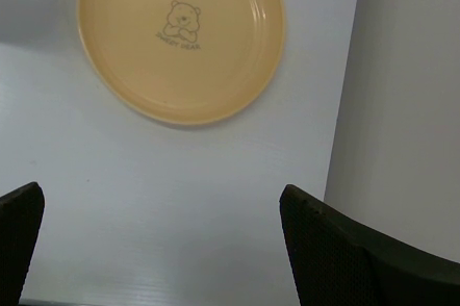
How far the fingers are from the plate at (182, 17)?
27.6 cm from the fingertips.
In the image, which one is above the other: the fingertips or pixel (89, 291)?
The fingertips appear above pixel (89, 291) in the image.
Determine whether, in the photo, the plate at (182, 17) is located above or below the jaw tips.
In the photo, the plate at (182, 17) is above the jaw tips.
